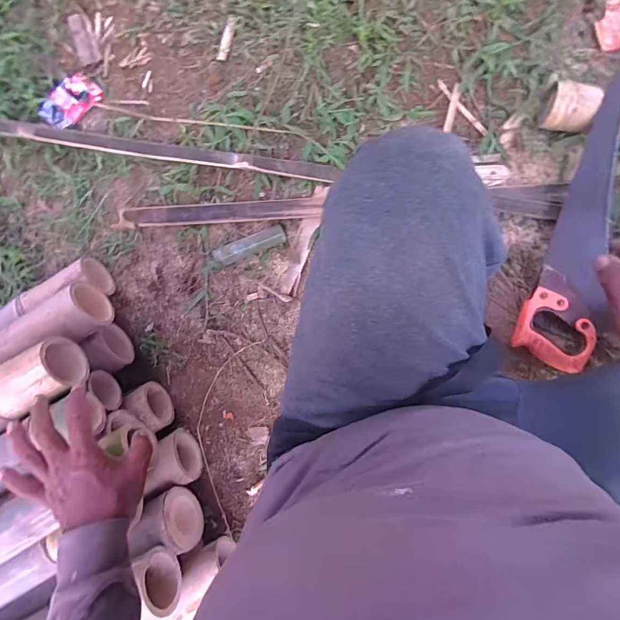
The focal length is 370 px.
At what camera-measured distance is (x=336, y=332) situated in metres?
0.310

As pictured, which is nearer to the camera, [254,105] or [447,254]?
[447,254]

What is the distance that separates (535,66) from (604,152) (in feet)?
0.659

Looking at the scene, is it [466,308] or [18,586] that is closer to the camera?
[466,308]

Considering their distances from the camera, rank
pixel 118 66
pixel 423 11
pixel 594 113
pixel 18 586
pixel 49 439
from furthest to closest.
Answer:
1. pixel 118 66
2. pixel 423 11
3. pixel 594 113
4. pixel 18 586
5. pixel 49 439

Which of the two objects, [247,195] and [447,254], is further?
[247,195]

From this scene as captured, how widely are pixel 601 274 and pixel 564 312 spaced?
243 millimetres

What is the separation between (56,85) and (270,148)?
1.553ft

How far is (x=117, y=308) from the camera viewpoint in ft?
2.320

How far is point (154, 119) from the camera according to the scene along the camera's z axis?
0.724 m

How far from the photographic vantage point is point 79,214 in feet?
2.391

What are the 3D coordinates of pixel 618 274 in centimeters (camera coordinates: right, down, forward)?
(31.6, -3.7, 39.4)

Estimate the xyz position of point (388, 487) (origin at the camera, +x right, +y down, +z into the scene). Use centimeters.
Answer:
(5.2, 11.7, 25.2)

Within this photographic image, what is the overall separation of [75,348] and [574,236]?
2.647 feet

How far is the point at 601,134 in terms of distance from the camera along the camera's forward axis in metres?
0.596

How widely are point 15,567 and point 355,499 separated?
1.764ft

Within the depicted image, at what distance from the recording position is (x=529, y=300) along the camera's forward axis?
2.076ft

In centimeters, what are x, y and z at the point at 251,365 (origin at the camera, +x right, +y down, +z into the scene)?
(-10.8, 10.3, 68.8)

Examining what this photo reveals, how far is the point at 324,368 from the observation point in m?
0.343

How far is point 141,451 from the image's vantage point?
0.430m

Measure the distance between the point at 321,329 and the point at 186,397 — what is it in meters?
0.472

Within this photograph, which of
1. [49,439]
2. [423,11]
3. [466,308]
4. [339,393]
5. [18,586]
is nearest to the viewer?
[466,308]

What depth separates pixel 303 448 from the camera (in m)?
0.387
